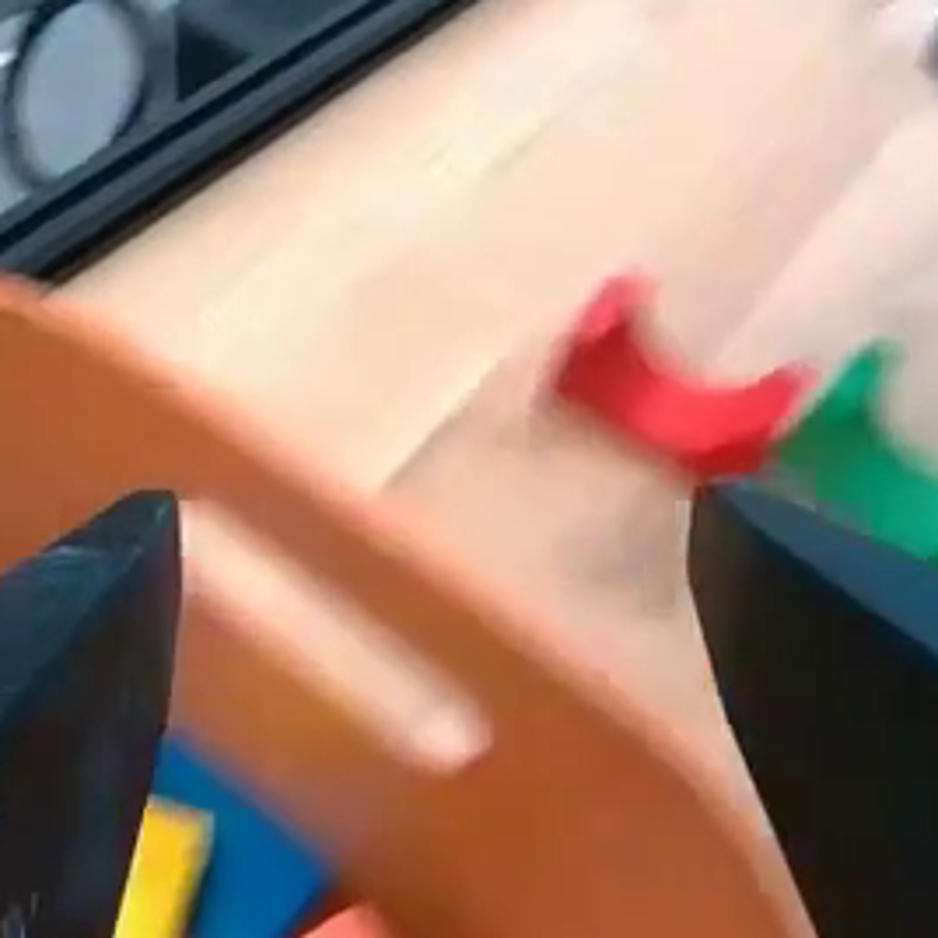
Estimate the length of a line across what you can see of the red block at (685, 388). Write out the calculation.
Actual span ≈ 5.9 cm
Edge pixels: (576, 328), (775, 438)
Span in the image = sqrt((775 - 576)^2 + (438 - 328)^2) = 227 px
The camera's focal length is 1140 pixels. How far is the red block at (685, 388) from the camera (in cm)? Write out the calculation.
Depth = focal length * actual span / span in the image = 1140 * 5.9 / 227 = 29.6 cm
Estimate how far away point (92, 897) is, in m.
0.084
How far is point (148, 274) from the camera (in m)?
0.341
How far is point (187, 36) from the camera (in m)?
0.894
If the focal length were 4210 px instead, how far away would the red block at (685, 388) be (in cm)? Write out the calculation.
Depth = focal length * actual span / span in the image = 4210 * 5.9 / 227 = 109.4 cm
